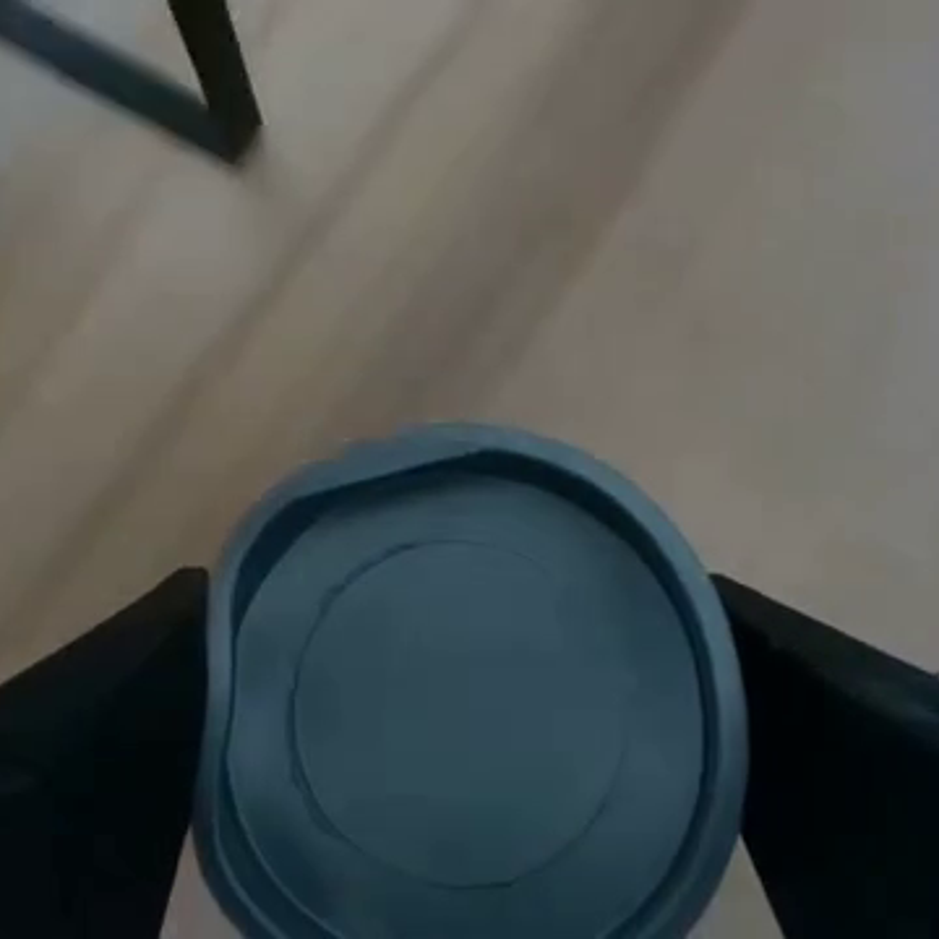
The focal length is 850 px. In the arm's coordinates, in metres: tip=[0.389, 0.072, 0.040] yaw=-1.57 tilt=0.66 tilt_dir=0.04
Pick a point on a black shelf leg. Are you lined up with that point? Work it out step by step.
Black shelf leg: pixel (204, 63)
Going straight down, the gripper lands at: (469, 624)
Gap right in the picture ≈ -0.044 m
Gap up in the picture ≈ 0.104 m
Picture right, in the arm's axes = (cos(yaw), sin(yaw)) = (cos(-1.57), sin(-1.57)) = (0.001, -1.000)
Picture up, in the arm's axes = (-sin(yaw), cos(yaw)) = (1.000, 0.001)
Move = gap right * picture right + gap up * picture up = -0.044 * (0.001, -1.000) + 0.104 * (1.000, 0.001) = (0.104, 0.044) m
New position = tip + move = (0.389, 0.072) + (0.104, 0.044) = (0.493, 0.116) m
Length of the move = sqrt(0.104^2 + 0.044^2) = 0.113 m
Lined up (within 0.02 m)? 0.113 >= 0.02, so no
